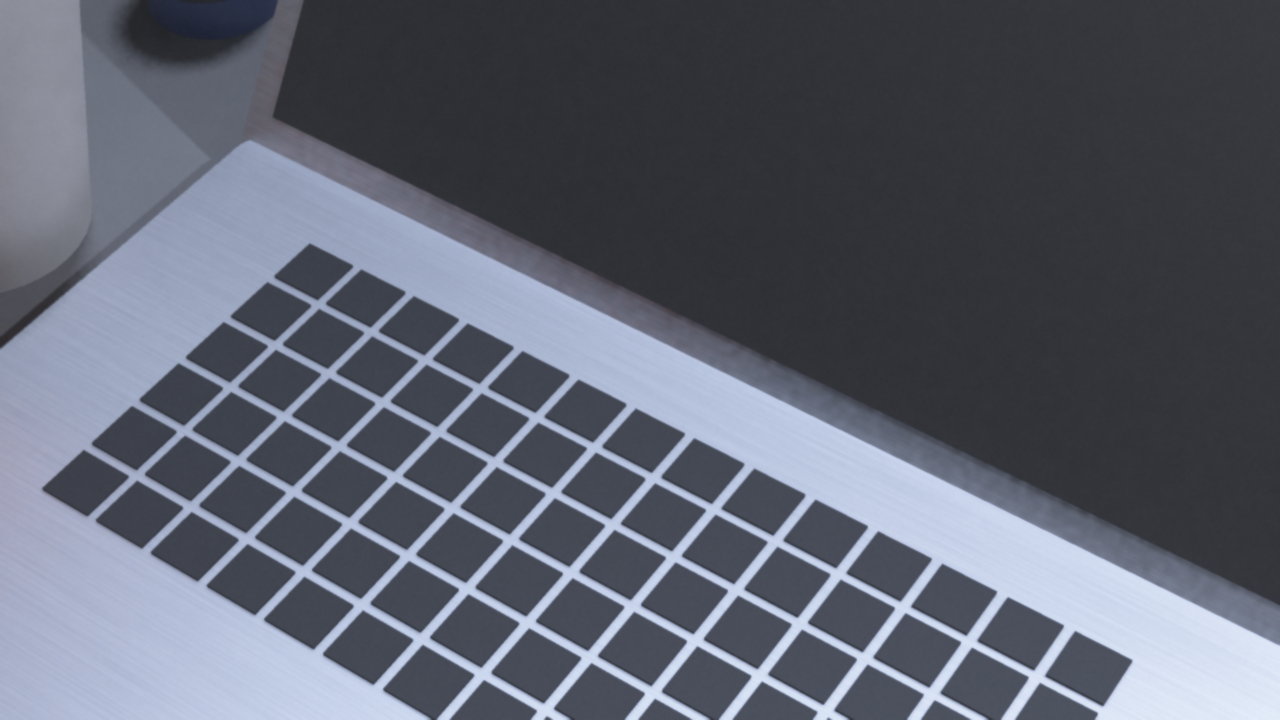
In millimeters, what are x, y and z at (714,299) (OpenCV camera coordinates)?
(20, -17, 658)

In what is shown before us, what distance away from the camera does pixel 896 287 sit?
632 mm

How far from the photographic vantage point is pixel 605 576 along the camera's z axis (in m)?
0.611

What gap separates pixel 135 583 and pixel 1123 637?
25.1cm

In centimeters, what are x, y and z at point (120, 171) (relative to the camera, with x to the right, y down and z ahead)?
(-15.9, -5.8, 73.3)

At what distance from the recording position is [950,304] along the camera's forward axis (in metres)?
0.625

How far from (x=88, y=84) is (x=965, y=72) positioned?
11.72 inches

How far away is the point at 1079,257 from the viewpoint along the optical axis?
23.88 inches

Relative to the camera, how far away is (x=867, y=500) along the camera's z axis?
24.79 inches

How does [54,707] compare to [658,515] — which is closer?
[54,707]

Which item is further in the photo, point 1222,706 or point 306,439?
point 306,439

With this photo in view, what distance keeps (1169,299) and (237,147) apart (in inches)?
11.31

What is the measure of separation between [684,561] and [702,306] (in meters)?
0.080

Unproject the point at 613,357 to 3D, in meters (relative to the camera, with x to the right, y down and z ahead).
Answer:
(-0.007, -0.001, 0.664)

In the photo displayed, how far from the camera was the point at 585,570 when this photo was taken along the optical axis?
2.010ft

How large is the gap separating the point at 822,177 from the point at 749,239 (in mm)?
28

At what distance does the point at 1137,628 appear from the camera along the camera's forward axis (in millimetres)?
602

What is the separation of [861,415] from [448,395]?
112 mm

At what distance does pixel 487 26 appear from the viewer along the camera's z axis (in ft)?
2.226

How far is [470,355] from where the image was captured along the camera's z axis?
66.3 cm
